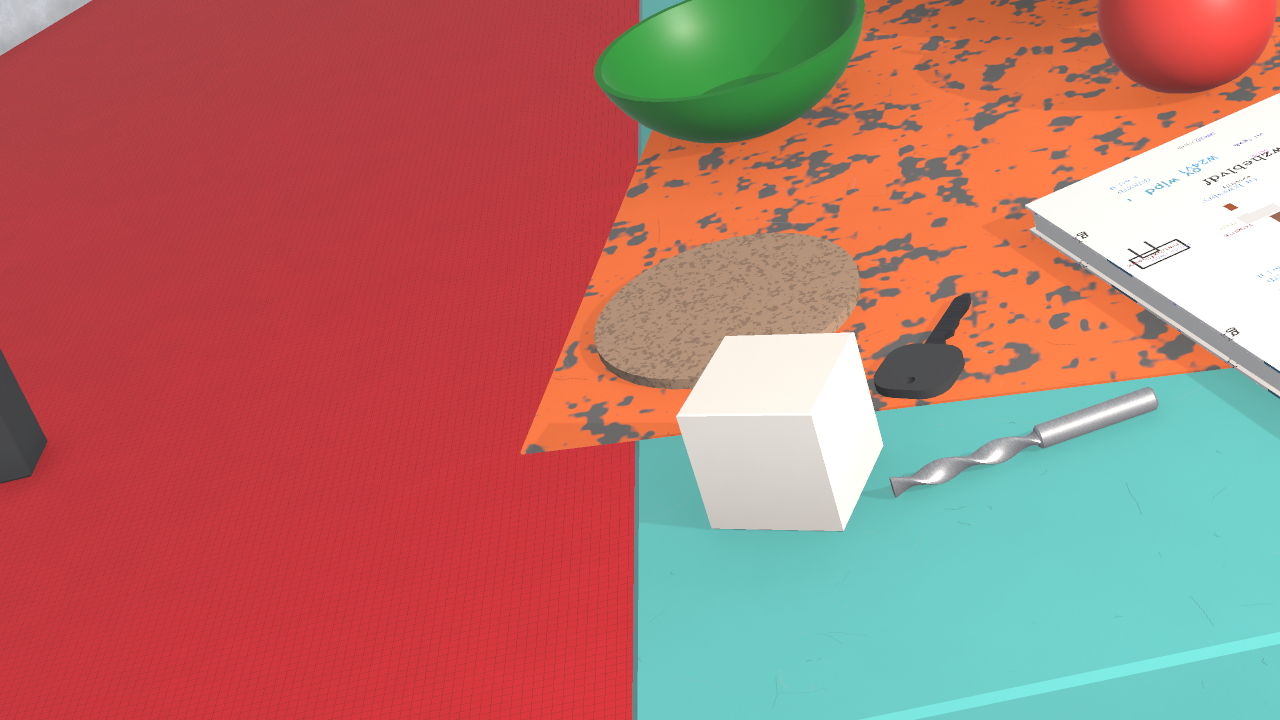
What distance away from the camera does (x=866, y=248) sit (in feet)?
2.342

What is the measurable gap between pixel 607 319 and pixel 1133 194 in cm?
18.8

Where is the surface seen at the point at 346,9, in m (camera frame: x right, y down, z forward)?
(-0.485, -0.579, 3.289)

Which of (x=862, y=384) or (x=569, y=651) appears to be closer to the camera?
(x=862, y=384)

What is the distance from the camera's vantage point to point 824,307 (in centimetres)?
67.8

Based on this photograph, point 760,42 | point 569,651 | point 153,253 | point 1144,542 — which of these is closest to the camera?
point 1144,542

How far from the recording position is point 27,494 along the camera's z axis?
2.158 metres

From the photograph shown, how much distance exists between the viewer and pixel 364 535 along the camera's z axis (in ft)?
6.237

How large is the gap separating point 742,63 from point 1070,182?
20.1 cm

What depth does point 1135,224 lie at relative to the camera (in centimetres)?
65.5

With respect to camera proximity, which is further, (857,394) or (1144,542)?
(857,394)

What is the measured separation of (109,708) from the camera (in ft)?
5.819

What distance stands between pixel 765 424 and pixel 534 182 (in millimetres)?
1948

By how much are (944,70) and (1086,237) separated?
187mm

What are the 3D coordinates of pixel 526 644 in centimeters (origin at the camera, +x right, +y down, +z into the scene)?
(-9.6, 24.1, 168.5)

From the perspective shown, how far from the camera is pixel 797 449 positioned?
56.4 centimetres

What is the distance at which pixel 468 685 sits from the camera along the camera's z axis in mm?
1659

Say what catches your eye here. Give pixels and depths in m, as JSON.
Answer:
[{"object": "key", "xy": [925, 360], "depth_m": 0.634}, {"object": "coaster", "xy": [721, 301], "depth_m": 0.702}]
